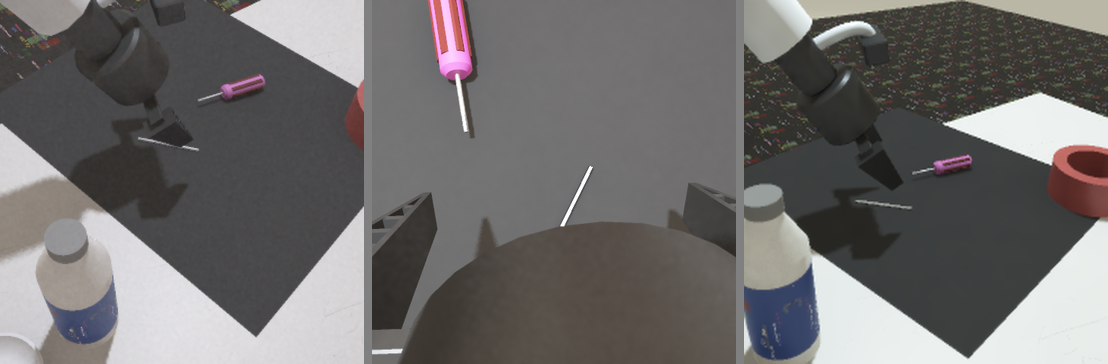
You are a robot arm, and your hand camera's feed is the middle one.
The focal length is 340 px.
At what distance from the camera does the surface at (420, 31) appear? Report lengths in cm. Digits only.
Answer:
21.2
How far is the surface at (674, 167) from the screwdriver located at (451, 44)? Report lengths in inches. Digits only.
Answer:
5.7
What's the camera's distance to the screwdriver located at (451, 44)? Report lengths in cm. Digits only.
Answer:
18.9
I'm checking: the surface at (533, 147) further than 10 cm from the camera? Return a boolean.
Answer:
true
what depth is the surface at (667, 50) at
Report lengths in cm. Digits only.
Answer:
21.0
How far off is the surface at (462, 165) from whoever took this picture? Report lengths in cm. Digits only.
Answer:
19.8
